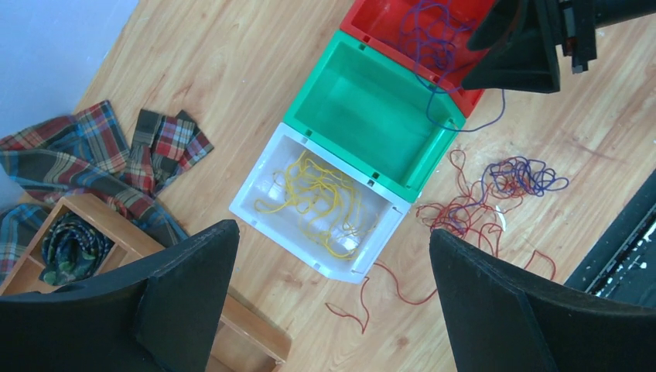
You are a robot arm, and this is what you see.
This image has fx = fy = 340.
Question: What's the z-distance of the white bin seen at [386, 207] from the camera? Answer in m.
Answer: 0.416 m

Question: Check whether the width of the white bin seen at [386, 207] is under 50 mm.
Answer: No

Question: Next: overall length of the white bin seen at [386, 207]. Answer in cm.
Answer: 18.3 cm

